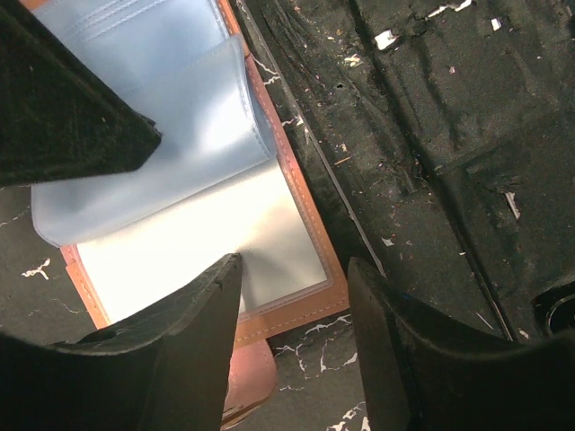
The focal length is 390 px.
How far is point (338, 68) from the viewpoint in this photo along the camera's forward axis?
144 millimetres

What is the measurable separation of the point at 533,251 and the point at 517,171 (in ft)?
0.10

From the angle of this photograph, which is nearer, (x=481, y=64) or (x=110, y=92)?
(x=110, y=92)

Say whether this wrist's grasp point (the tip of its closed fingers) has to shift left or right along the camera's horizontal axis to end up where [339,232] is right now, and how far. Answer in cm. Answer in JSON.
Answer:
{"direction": "right", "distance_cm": 1.8}

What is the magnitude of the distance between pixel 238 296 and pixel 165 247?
0.122 ft

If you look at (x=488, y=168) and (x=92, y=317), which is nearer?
(x=488, y=168)

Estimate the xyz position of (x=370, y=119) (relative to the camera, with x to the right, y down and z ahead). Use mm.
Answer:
(32, -36, 148)

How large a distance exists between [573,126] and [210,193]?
0.436ft

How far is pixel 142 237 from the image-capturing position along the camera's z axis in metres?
0.15

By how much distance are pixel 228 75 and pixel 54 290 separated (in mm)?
122

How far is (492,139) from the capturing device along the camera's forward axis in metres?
0.14

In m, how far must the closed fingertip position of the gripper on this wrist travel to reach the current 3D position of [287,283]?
0.008

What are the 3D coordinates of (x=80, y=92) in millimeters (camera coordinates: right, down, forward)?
(-48, -28, 90)

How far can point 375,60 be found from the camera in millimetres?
142

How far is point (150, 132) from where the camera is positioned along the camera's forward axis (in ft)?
0.34

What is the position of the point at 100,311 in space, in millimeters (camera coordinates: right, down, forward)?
(-78, 40, 162)

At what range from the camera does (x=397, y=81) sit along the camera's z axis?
141mm

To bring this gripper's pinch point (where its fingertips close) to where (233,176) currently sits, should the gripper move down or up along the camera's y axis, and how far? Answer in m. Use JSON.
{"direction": "up", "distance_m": 0.034}

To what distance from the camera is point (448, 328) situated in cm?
7.8

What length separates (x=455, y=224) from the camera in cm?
15.1

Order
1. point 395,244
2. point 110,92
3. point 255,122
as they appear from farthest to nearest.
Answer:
1. point 395,244
2. point 255,122
3. point 110,92

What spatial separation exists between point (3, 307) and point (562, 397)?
212 millimetres

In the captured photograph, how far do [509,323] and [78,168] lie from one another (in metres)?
0.16

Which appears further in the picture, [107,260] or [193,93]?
[107,260]

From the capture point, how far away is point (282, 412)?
169mm

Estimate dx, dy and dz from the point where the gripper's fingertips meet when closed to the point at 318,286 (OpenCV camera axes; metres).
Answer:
(0.010, 0.009, 0.002)

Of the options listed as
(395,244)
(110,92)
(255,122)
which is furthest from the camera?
(395,244)
